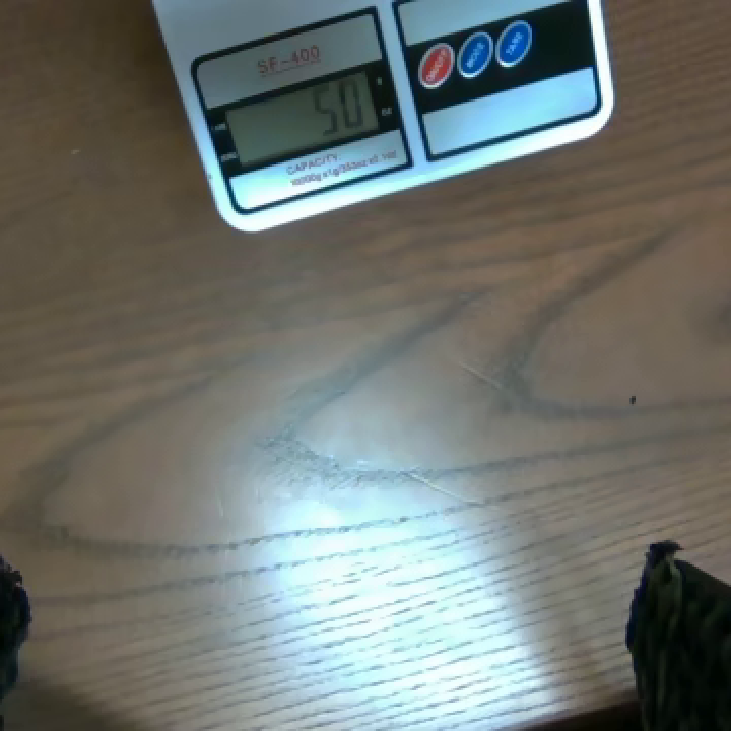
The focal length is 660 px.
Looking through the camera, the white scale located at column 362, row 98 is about twenty-three centimetres away.
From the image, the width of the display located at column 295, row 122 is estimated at two centimetres.
